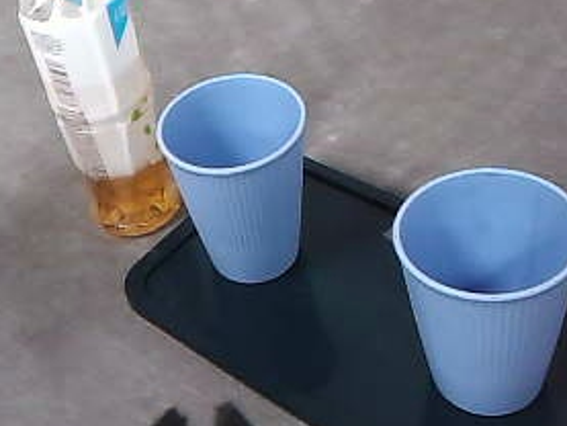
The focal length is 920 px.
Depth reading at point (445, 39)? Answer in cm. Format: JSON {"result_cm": 70.9}
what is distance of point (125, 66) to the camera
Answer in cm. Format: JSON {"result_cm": 51.2}
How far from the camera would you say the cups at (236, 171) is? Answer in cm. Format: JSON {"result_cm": 48.0}
